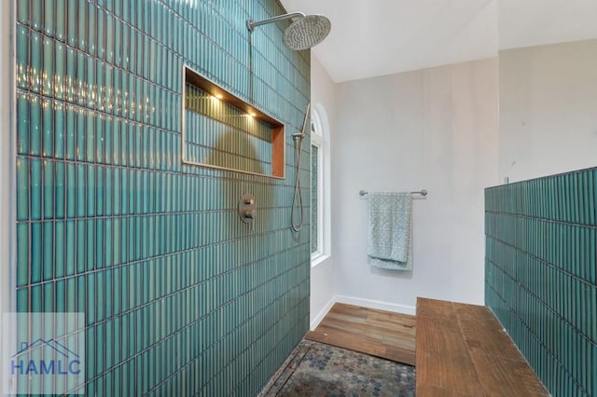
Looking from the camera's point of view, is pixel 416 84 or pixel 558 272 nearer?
pixel 558 272

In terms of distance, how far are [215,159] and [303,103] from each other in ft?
4.06

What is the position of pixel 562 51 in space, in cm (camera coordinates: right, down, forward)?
(169, -94, 169)

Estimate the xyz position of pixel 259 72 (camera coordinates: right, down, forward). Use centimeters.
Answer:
(-24, -79, 166)

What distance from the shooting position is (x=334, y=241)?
128 inches

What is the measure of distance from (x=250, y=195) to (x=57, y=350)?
3.29 feet

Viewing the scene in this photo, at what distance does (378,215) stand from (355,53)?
1.71 meters

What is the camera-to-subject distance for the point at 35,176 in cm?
65

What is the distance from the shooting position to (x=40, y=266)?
0.66 meters

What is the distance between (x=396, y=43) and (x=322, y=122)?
1.05m

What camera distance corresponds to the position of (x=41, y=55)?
660 millimetres

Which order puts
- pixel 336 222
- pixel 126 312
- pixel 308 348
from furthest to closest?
pixel 336 222 → pixel 308 348 → pixel 126 312

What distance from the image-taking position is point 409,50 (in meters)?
2.53

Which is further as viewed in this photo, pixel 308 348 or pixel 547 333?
pixel 308 348

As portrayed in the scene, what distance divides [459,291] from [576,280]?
243 cm

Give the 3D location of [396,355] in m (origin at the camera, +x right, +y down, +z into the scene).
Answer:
(0.79, 1.26, 2.12)

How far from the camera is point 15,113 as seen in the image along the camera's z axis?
0.61m

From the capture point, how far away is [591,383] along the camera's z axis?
60cm

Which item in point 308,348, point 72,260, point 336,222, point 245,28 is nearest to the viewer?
point 72,260

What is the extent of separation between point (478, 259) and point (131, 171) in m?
3.08

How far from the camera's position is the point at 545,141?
5.93 ft

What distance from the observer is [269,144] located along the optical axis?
1.85m

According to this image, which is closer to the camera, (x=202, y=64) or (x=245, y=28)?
(x=202, y=64)
